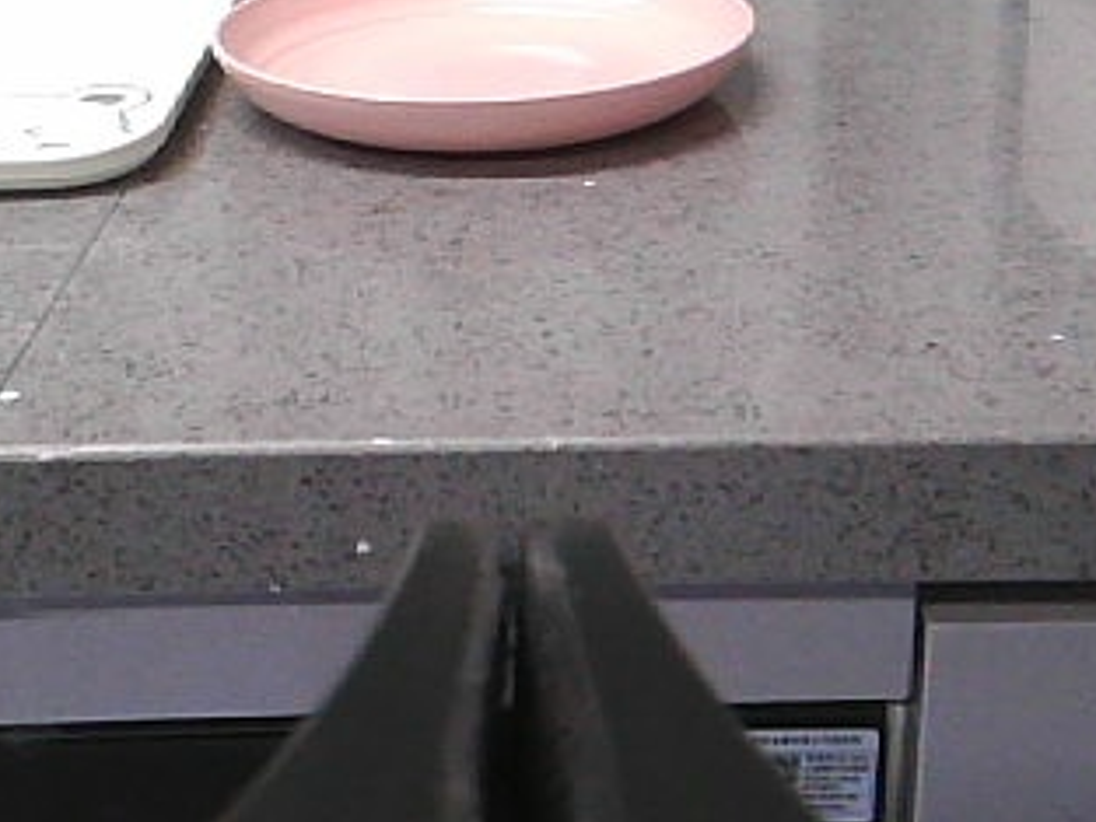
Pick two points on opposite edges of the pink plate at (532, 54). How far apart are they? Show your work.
Actual size ≈ 18.4 cm
Edges: (218, 54), (740, 54)
Apparent size = 740 - 218 = 522 px
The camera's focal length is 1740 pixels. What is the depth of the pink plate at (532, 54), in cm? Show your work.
Depth = focal length * actual size / apparent size = 1740 * 18.4 / 522 = 61.3 cm
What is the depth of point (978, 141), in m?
0.57
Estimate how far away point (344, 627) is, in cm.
42.7
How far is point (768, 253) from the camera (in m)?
0.49
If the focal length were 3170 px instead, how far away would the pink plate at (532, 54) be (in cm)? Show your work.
Depth = focal length * actual size / apparent size = 3170 * 18.4 / 522 = 111.7 cm
